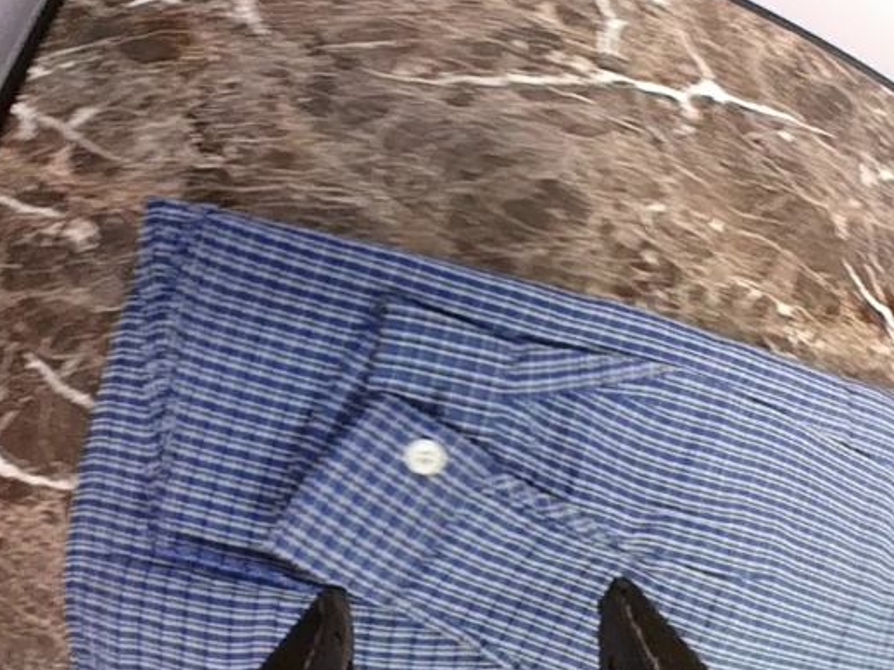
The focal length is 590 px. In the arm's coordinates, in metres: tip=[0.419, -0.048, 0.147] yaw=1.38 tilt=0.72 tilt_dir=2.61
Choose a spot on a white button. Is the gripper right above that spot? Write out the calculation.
White button: at (423, 456)
Going straight down, the gripper lands at: (383, 522)
Gap right in the image ≈ 0.014 m
Gap up in the image ≈ 0.025 m
Image right, in the arm's axes = (cos(yaw), sin(yaw)) = (cos(1.38), sin(1.38)) = (0.190, 0.982)
Image up, in the arm's axes = (-sin(yaw), cos(yaw)) = (-0.982, 0.190)
Move = gap right * image right + gap up * image up = 0.014 * (0.190, 0.982) + 0.025 * (-0.982, 0.190) = (-0.022, 0.018) m
Goal = tip + move = (0.419, -0.048) + (-0.022, 0.018) = (0.397, -0.030) m
Distance to move = sqrt((-0.022)^2 + 0.018^2) = 0.028 m
Lined up (within 0.02 m)? 0.028 >= 0.02, so no
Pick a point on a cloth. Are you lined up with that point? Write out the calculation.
Cloth: at (827, 530)
Going straight down, the gripper lands at: (383, 522)
Gap right in the image ≈ 0.219 m
Gap up in the image ≈ -0.028 m
Image right, in the arm's axes = (cos(yaw), sin(yaw)) = (cos(1.38), sin(1.38)) = (0.190, 0.982)
Image up, in the arm's axes = (-sin(yaw), cos(yaw)) = (-0.982, 0.190)
Move = gap right * image right + gap up * image up = 0.219 * (0.190, 0.982) + (-0.028) * (-0.982, 0.190) = (0.069, 0.210) m
Goal = tip + move = (0.419, -0.048) + (0.069, 0.210) = (0.488, 0.162) m
Distance to move = sqrt(0.069^2 + 0.210^2) = 0.221 m
Lined up (within 0.02 m)? 0.221 >= 0.02, so no
